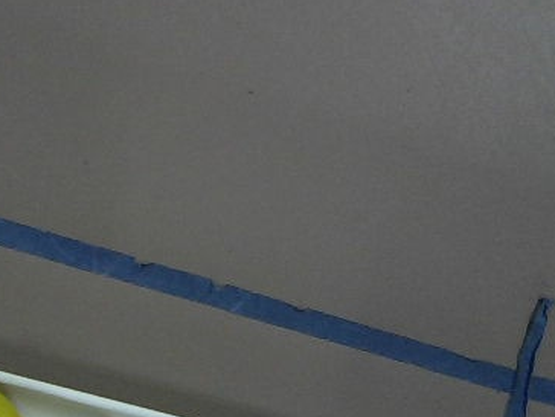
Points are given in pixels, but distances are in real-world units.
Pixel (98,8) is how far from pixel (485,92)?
165 mm
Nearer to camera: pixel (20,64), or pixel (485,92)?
pixel (20,64)
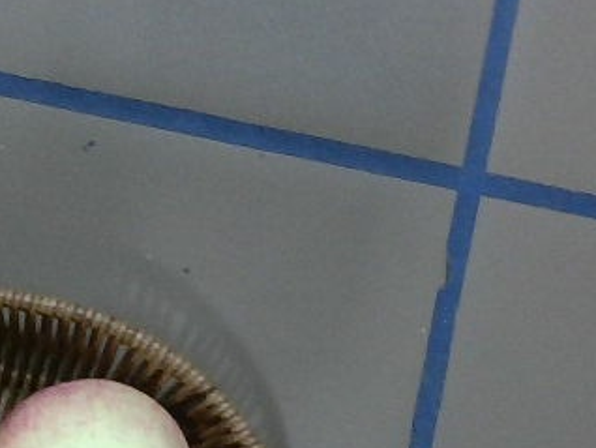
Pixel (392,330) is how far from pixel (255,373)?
59 mm
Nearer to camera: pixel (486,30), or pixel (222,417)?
pixel (222,417)
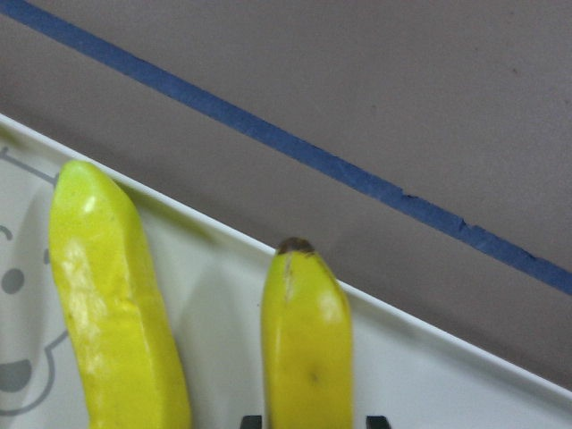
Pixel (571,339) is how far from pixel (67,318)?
207 mm
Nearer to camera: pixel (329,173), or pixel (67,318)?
pixel (67,318)
